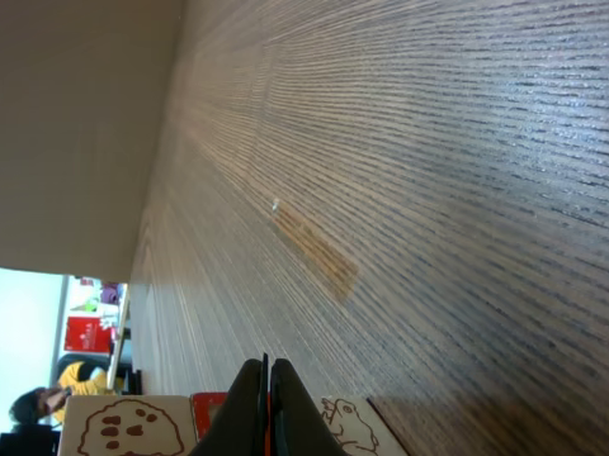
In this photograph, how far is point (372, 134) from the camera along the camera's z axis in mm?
156

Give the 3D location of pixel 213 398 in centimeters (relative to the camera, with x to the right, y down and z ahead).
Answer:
(-2.5, 4.7, 11.1)

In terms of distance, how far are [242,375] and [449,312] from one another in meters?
0.061

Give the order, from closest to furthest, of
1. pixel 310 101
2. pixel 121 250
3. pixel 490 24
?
pixel 490 24 < pixel 310 101 < pixel 121 250

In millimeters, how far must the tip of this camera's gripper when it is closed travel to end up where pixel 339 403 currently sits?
45

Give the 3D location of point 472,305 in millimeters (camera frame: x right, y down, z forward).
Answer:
(42, 20, 108)

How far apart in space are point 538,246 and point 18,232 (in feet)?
2.932

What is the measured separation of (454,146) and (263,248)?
5.37 inches

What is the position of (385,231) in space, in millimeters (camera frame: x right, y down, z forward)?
(27, 1, 143)

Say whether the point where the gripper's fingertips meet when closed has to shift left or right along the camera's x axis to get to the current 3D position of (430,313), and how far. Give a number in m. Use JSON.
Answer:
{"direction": "right", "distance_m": 0.044}

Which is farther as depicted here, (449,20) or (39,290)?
(39,290)

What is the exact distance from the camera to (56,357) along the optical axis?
8.739 feet

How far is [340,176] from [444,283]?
0.071 metres

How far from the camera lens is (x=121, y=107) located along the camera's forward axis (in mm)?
745

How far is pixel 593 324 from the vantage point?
8.3cm

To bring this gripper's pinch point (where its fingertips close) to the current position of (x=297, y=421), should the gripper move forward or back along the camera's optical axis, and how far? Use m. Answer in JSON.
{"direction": "back", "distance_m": 0.030}

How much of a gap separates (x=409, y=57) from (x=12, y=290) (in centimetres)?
327.7

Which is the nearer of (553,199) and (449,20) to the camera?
(553,199)

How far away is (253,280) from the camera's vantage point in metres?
0.241

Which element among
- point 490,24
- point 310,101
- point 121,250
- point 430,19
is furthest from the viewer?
point 121,250

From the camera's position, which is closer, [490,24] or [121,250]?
[490,24]

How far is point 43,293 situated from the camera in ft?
8.954

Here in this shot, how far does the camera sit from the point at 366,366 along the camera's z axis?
0.461 feet

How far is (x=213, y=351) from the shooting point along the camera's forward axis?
0.290 metres

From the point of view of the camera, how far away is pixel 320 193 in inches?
7.32

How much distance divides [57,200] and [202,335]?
1.983ft

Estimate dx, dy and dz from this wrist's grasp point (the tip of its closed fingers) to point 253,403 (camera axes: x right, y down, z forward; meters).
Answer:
(0.000, -0.005, -0.025)
